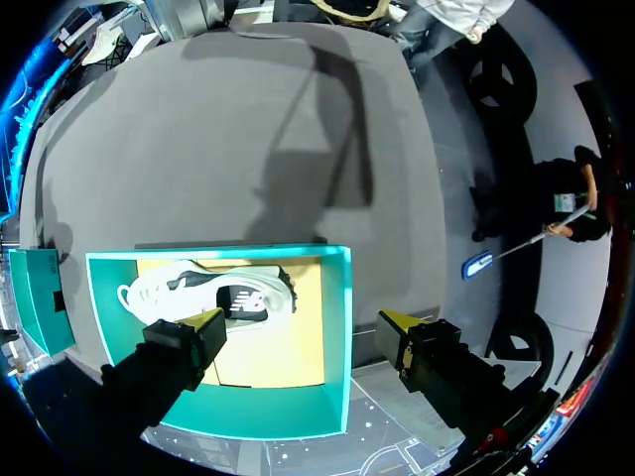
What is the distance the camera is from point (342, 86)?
1.203 feet

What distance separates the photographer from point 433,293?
1.287 ft

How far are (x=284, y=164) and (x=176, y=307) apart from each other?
288 millimetres

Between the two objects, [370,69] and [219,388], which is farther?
[370,69]

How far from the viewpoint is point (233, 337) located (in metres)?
0.328

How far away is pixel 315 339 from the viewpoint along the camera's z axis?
1.149ft

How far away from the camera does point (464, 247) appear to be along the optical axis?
1313 mm

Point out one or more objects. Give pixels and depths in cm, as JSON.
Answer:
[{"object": "white shoe", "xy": [203, 296], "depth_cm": 23.1}]

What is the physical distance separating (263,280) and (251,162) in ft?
0.685

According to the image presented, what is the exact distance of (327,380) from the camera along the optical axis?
317 mm

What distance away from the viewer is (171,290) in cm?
24.2

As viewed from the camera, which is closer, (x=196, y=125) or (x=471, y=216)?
(x=196, y=125)

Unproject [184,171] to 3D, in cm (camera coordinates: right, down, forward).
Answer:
(-23.4, -12.3, 32.4)

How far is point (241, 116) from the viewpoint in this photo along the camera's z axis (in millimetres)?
339

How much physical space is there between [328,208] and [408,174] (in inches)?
7.40

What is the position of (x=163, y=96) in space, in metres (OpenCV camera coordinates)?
(-0.341, -0.325, 0.311)

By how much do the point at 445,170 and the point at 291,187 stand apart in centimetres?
147.6

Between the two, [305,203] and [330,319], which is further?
[305,203]
